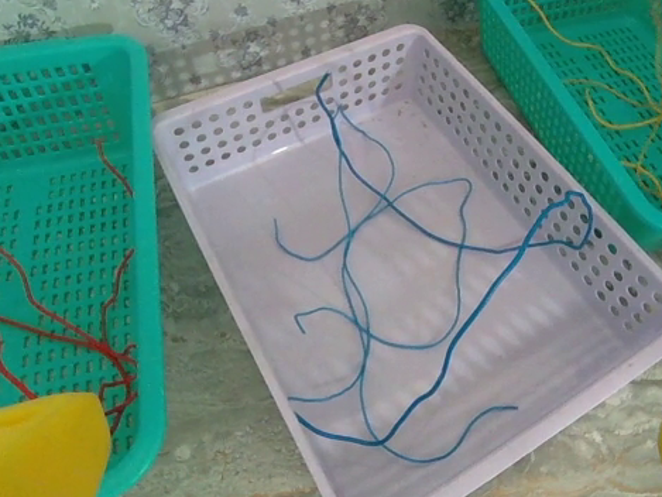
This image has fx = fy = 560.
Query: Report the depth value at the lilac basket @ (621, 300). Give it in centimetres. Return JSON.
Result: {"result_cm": 39.1}
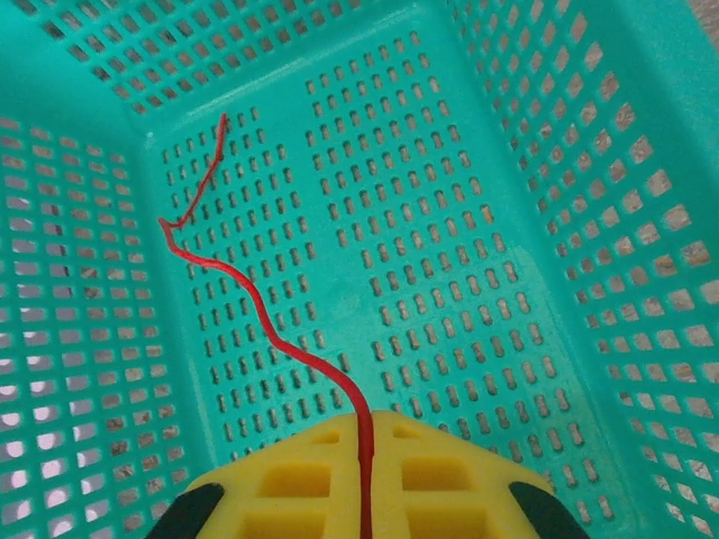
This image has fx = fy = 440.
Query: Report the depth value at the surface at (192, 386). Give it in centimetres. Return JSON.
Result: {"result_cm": 23.2}
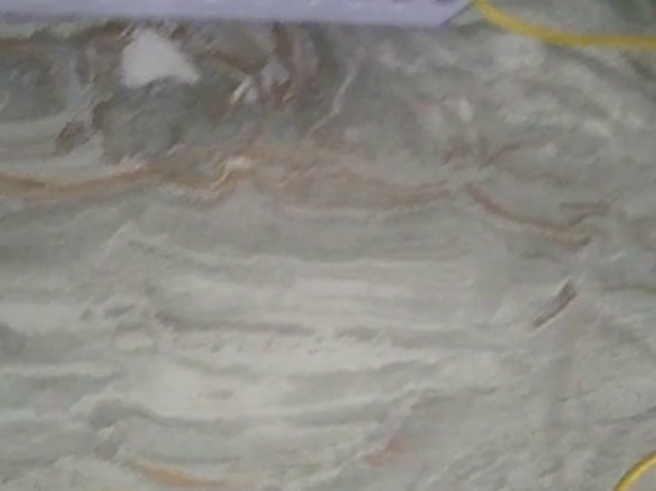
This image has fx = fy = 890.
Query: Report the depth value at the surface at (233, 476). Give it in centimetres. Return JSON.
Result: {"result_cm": 23.0}
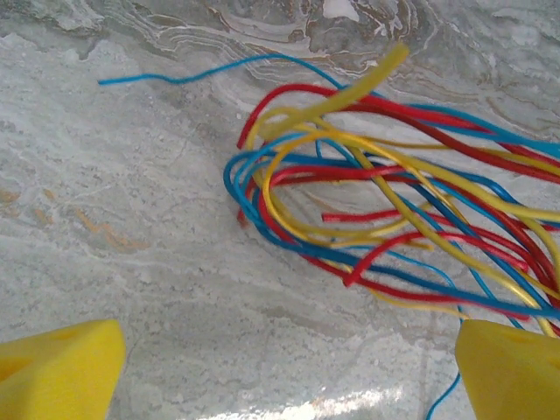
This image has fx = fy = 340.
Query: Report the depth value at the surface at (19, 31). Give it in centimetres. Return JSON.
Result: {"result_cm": 14.6}
